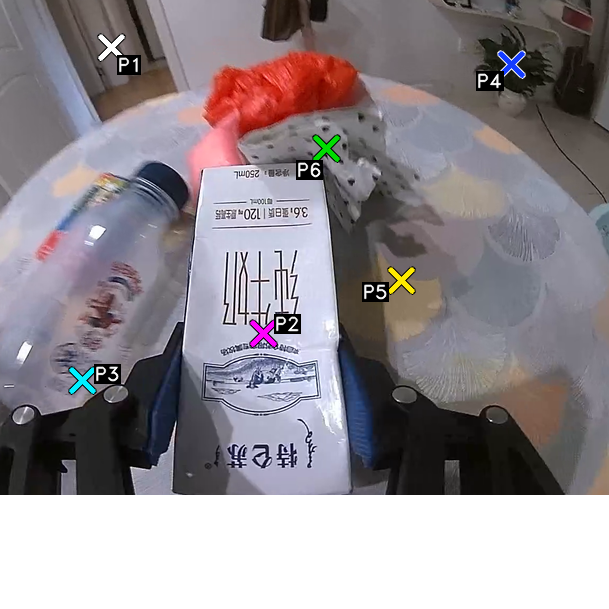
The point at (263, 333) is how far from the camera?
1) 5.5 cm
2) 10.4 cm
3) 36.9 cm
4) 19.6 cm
2
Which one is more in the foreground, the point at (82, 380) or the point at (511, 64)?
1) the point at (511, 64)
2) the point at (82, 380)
2
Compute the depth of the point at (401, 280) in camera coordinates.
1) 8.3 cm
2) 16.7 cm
2
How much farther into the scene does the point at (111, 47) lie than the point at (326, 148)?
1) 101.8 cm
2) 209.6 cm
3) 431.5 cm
2
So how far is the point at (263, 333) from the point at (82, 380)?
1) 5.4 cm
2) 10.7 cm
2
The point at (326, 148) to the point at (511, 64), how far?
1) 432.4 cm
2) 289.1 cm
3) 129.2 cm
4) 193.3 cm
4
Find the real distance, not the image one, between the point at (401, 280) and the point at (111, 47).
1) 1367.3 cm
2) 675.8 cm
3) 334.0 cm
3
